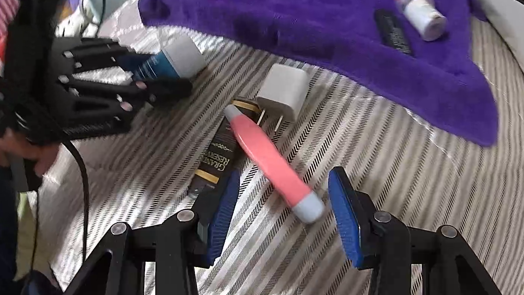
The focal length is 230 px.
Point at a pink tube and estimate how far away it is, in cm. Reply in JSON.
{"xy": [307, 205], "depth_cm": 11.8}
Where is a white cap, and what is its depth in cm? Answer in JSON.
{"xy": [426, 20], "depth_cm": 16.0}
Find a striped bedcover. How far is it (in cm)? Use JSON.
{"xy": [282, 284], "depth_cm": 10.6}
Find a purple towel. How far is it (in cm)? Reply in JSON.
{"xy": [309, 9], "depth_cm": 21.4}
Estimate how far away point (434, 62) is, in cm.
16.3
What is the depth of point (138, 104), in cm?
13.6
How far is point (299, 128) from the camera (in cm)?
15.6
